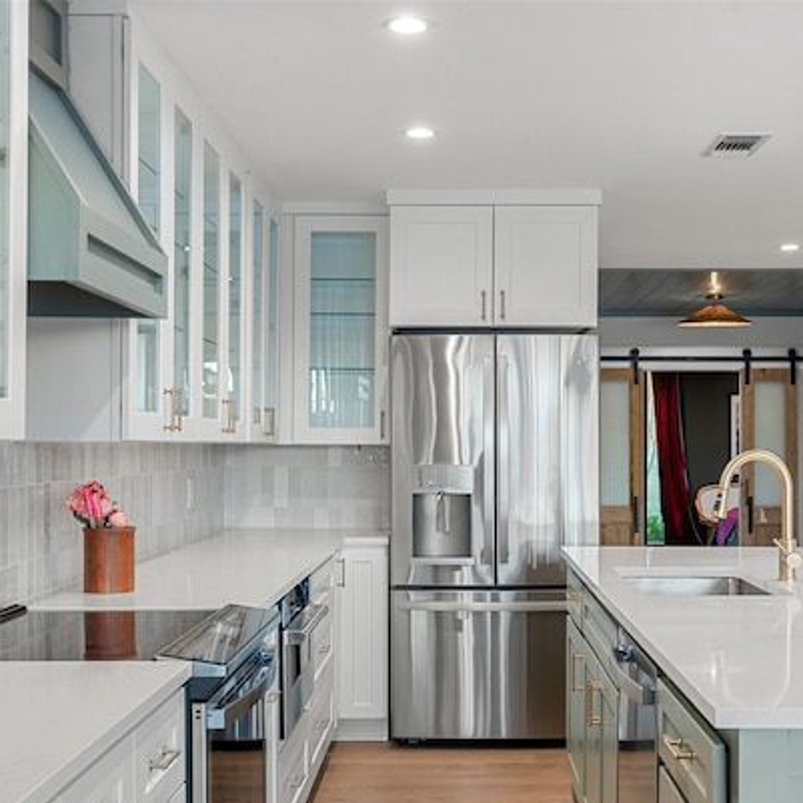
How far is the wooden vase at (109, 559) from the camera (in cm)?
310.0
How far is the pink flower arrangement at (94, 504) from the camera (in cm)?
304.9
